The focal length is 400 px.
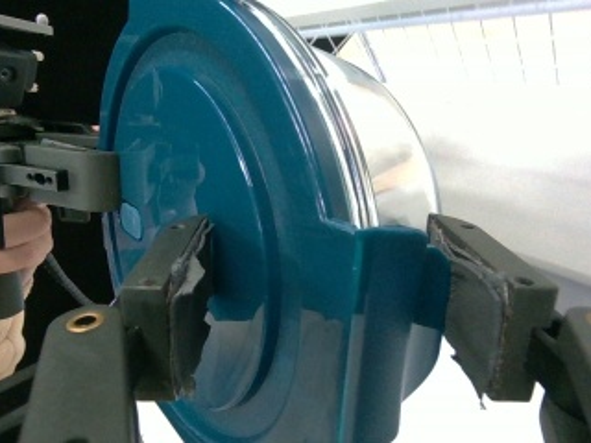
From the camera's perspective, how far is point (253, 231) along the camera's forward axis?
8.2 cm

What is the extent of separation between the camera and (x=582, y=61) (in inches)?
13.00

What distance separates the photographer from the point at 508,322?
65 millimetres

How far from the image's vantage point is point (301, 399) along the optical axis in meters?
0.079

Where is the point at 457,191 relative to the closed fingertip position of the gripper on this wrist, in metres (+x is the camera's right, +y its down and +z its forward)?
(0.123, -0.031, 0.210)

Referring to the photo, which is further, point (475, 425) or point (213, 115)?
point (475, 425)

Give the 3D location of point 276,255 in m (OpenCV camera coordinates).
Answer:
(-0.004, 0.007, 0.079)

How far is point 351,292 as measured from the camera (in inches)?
2.48

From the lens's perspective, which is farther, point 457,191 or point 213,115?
point 457,191

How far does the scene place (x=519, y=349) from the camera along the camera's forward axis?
6.7cm

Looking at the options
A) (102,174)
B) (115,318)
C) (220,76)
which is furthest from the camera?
(102,174)

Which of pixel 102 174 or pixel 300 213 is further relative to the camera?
pixel 102 174

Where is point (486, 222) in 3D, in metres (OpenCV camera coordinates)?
(0.139, 0.001, 0.295)

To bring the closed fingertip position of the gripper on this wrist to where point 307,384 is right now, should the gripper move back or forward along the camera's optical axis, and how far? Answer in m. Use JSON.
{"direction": "back", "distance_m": 0.036}

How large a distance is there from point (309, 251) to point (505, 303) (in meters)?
0.033

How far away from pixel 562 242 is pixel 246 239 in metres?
0.251

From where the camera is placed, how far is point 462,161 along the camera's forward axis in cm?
33.6

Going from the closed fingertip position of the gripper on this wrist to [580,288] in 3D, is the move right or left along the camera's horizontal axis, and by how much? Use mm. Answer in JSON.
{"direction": "right", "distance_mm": 170}

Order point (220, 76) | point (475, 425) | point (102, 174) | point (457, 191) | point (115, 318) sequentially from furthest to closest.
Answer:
point (457, 191) > point (475, 425) > point (102, 174) > point (220, 76) > point (115, 318)

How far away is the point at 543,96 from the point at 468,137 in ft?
0.209

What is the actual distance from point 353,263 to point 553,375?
36mm

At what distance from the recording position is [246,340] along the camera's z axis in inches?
3.54

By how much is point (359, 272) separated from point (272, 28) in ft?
0.167

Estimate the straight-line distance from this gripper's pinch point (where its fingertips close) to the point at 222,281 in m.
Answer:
0.030

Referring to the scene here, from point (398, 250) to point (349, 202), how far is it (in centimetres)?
1.2

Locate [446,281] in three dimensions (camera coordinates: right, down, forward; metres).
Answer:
(0.029, 0.012, 0.079)

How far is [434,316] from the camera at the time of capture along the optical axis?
0.081m
